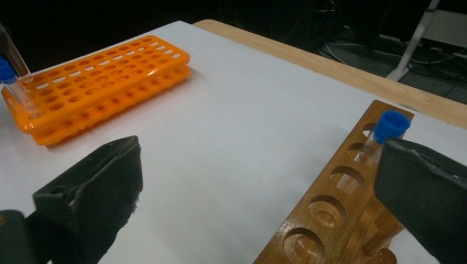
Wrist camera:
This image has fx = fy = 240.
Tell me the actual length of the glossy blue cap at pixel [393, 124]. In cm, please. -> 2.2 centimetres.
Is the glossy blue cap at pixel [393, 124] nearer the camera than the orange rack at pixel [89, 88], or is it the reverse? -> The glossy blue cap.
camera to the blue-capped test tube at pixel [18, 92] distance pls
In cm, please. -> 25.9 centimetres.
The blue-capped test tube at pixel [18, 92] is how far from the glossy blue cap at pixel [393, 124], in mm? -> 353 millimetres.
